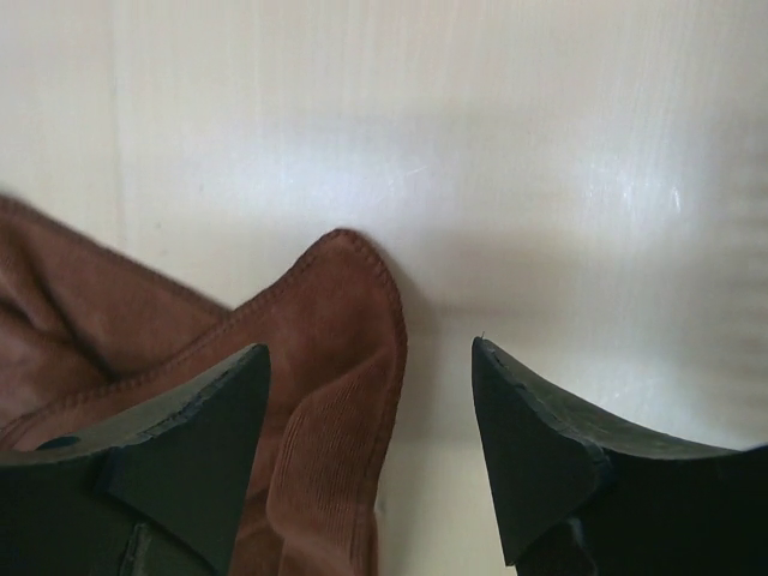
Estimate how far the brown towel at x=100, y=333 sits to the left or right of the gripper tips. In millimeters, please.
Left 139mm
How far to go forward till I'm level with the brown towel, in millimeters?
About 56mm
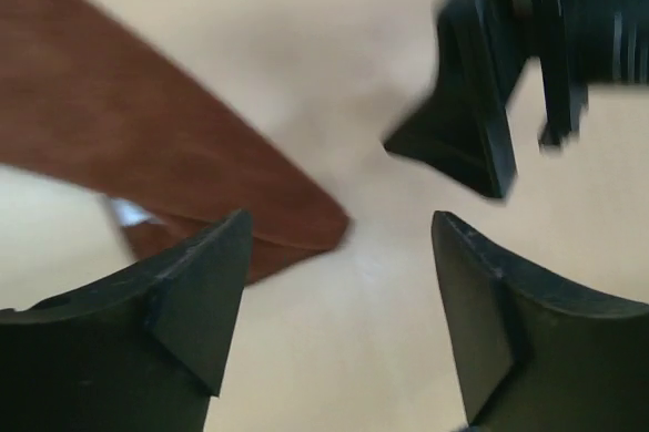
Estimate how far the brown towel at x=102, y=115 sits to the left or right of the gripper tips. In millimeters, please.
Left 151mm
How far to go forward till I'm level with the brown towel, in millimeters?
About 113mm
